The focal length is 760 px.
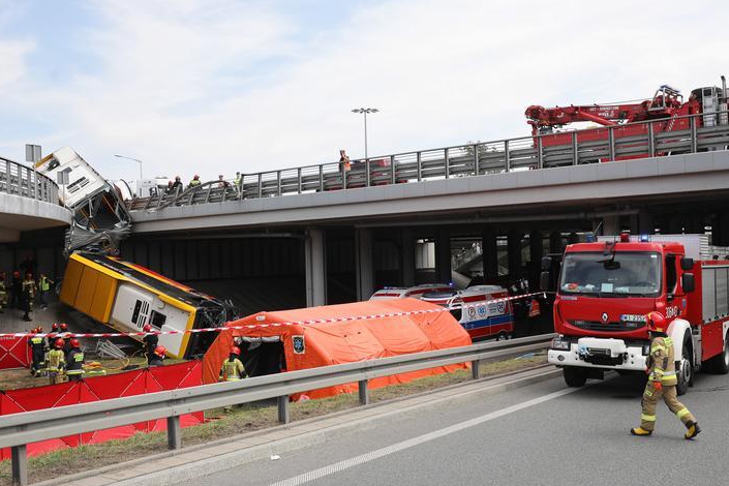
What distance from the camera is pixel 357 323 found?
609 inches

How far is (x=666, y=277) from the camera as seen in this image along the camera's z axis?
1231 centimetres

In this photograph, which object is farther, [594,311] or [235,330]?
[235,330]

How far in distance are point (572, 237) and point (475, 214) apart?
62.2 feet

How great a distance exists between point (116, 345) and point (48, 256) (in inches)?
429

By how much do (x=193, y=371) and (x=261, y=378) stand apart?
8626mm

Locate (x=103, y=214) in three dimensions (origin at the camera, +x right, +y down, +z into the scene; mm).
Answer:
(-12480, -1364, 36706)

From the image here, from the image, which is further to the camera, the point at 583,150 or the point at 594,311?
the point at 583,150

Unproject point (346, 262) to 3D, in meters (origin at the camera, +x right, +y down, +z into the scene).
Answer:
(-1.22, 1.33, 52.79)

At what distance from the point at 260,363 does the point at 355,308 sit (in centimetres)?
236

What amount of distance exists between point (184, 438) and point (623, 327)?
7132mm

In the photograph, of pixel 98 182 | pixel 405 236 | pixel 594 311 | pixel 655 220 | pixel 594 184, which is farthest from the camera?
pixel 405 236

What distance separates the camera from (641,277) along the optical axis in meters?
12.3

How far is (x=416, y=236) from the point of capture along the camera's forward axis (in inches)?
1794

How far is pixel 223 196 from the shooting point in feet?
115

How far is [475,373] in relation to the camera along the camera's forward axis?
1317 centimetres

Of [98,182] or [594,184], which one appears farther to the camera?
[98,182]

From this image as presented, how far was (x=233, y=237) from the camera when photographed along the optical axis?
3985 cm

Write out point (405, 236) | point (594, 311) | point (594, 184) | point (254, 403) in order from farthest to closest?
point (405, 236), point (594, 184), point (254, 403), point (594, 311)

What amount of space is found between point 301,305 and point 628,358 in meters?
34.6

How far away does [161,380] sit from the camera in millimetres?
16459

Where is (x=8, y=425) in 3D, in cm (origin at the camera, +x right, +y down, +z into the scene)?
(-302, 155, 655)

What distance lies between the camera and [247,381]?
8838 mm
